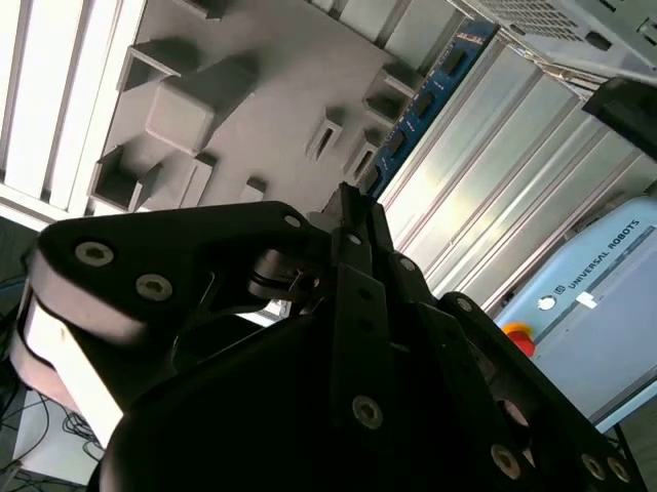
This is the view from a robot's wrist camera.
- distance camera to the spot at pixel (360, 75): 30.9 cm.
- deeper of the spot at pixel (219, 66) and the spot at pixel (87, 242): The spot at pixel (219, 66).
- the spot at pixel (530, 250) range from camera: 39.1 cm.
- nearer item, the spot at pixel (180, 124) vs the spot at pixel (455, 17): The spot at pixel (180, 124).
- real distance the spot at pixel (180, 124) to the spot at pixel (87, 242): 13.2 cm.
